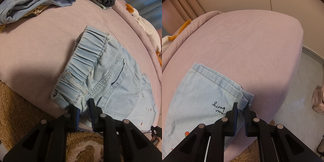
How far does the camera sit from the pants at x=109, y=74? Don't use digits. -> eleven centimetres
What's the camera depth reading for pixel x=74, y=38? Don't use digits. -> twelve centimetres
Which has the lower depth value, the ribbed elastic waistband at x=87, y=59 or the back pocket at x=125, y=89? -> the ribbed elastic waistband
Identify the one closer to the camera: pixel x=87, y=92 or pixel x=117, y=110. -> pixel x=87, y=92
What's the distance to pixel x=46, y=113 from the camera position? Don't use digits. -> nine centimetres
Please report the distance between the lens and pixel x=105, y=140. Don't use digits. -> four centimetres
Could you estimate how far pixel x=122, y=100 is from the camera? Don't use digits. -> fourteen centimetres
